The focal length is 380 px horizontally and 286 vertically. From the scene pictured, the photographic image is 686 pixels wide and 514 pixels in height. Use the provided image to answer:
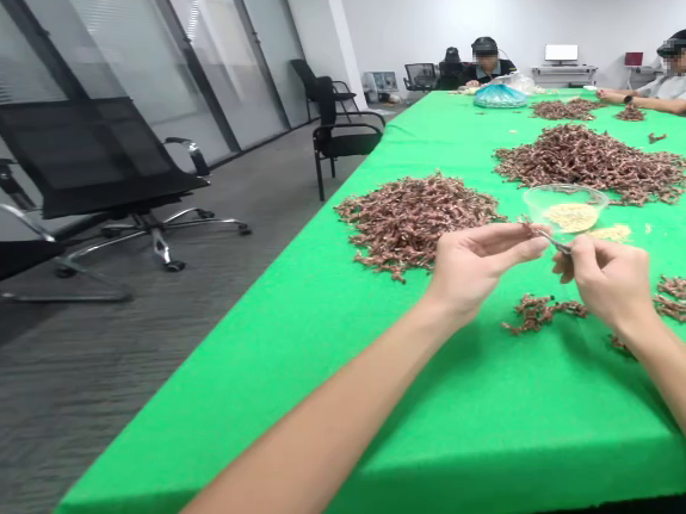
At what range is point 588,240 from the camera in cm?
29.8

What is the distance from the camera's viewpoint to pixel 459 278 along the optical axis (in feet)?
1.05

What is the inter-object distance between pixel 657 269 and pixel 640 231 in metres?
0.13

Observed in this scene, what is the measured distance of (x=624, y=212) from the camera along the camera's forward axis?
540 millimetres

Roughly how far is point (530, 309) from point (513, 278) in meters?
0.09

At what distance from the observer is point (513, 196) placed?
26.93 inches

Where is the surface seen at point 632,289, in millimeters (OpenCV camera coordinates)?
(229, 46, 267)

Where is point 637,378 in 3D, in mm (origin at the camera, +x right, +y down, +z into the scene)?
(257, 159, 306)

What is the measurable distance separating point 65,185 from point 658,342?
2.83 m

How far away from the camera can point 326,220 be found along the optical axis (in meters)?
0.73

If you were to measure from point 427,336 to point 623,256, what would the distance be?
18.7 centimetres

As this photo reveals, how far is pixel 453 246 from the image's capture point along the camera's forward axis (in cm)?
34.3

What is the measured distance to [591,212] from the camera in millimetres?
529

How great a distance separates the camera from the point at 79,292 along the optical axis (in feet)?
7.76

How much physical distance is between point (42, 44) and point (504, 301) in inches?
116.95

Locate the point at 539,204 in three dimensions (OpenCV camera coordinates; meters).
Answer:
(0.323, -0.113, 0.599)

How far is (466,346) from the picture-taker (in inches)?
15.44

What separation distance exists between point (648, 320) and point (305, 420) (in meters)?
0.27
